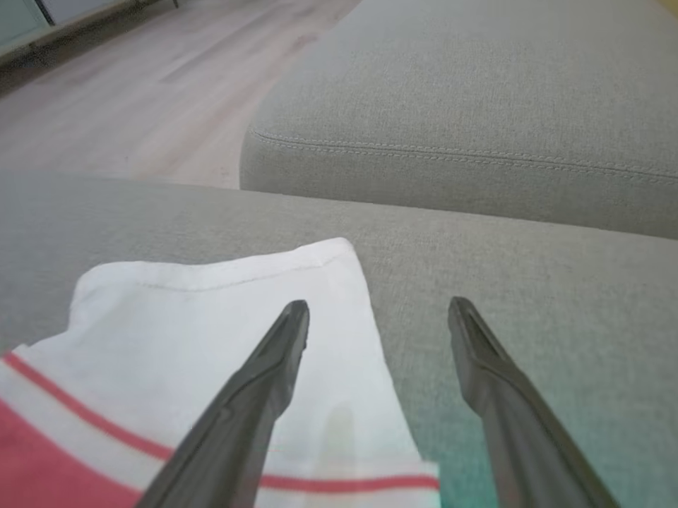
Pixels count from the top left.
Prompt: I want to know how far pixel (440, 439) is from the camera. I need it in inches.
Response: 4.1 inches.

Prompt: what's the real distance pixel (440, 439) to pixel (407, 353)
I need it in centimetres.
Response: 3.3 centimetres.

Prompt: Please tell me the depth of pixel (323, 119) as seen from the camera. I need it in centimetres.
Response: 36.1 centimetres.

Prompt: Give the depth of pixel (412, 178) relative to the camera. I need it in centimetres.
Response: 33.0 centimetres.

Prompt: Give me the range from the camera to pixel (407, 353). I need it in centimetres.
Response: 12.7 centimetres.

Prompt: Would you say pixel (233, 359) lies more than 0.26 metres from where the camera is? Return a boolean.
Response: False

